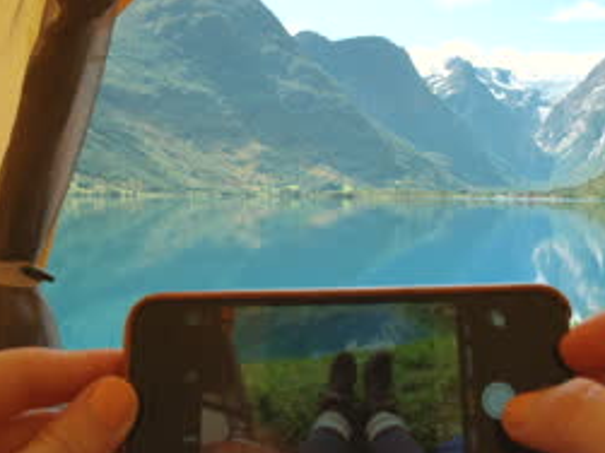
Relative to the camera, pixel (480, 396) sits at a depth of 22.5 cm.
Straight-line distance, pixel (570, 336) to the smartphone @ (341, 410): 7.5 cm.
Of the pair the smartphone @ (341, 410) and pixel (107, 413), the one farther out is the smartphone @ (341, 410).
The depth of pixel (177, 406) is 21.9 cm.
